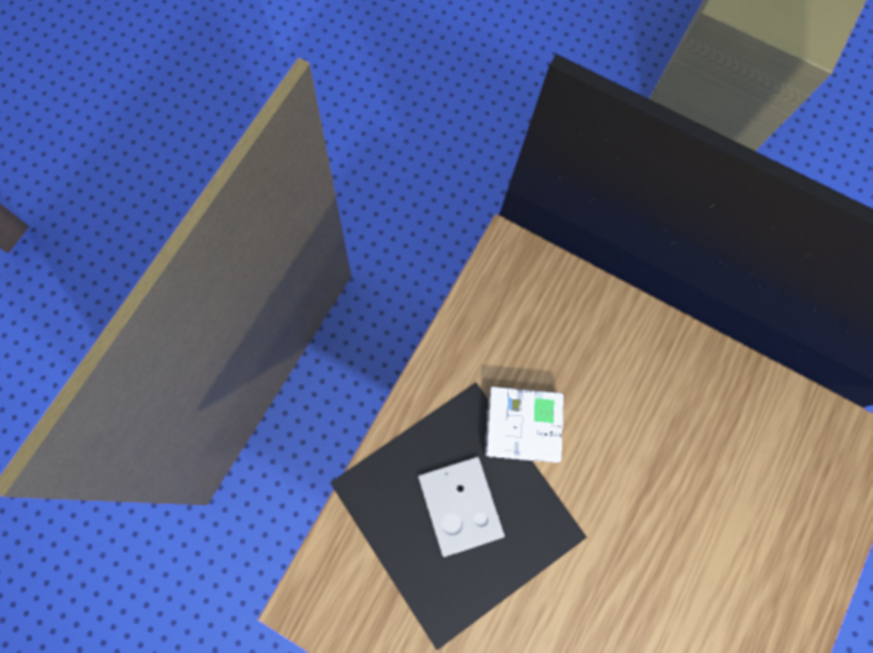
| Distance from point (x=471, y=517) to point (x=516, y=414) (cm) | 16.1 |
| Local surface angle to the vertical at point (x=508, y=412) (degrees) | 90 |
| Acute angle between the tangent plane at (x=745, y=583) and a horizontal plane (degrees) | 0 |
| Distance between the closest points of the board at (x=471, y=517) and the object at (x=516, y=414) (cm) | 1.1 |
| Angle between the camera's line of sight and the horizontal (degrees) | 76 |
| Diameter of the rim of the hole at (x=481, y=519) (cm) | 2.0 |
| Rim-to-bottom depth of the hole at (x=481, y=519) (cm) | 0.4 |
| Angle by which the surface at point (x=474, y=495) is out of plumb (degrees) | 90 |
